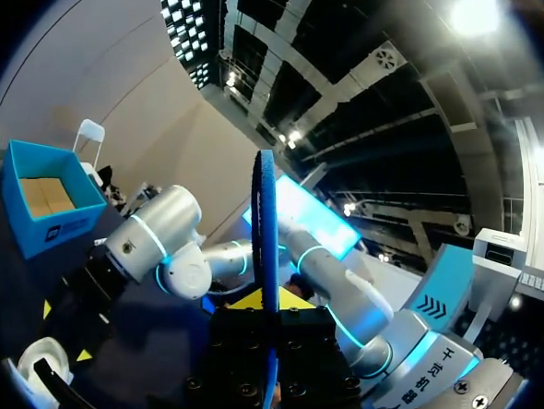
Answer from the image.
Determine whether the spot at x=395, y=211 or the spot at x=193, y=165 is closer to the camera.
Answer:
the spot at x=193, y=165
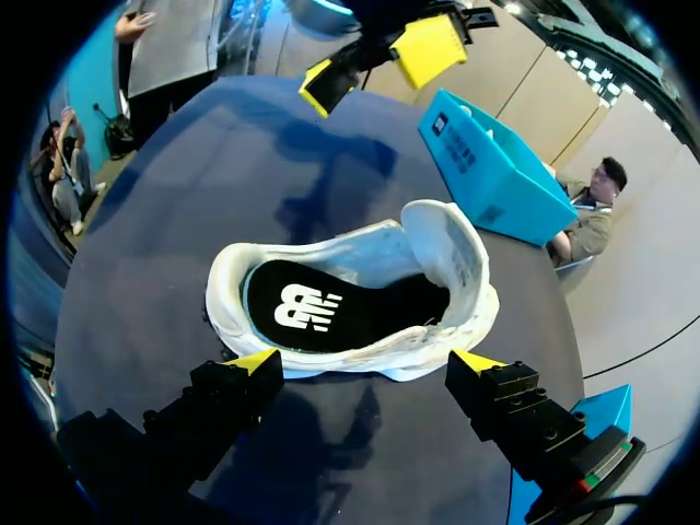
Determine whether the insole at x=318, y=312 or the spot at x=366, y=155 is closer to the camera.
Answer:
the insole at x=318, y=312
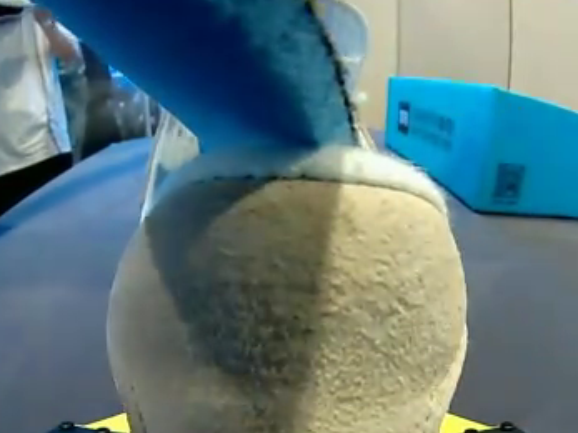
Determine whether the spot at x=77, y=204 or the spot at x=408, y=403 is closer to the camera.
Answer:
the spot at x=408, y=403
